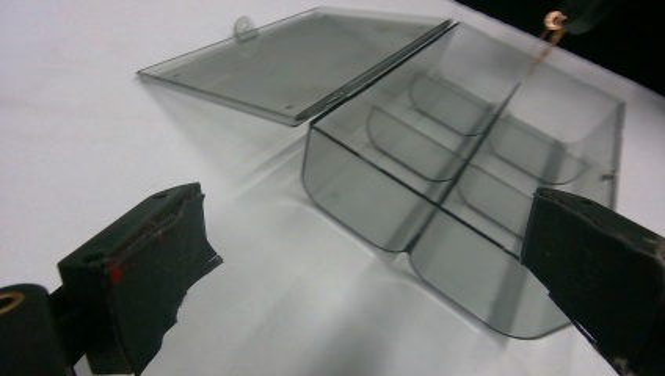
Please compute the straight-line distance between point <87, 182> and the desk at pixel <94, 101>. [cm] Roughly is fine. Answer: Around 6 centimetres.
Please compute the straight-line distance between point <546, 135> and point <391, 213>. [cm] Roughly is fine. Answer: Around 19 centimetres.
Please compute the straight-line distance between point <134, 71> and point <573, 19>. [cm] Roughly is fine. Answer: Around 32 centimetres.
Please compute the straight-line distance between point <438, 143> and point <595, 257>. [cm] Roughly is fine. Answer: Around 15 centimetres.
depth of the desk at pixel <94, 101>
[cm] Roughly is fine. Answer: Close to 19 centimetres.
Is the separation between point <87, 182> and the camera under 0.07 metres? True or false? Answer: false
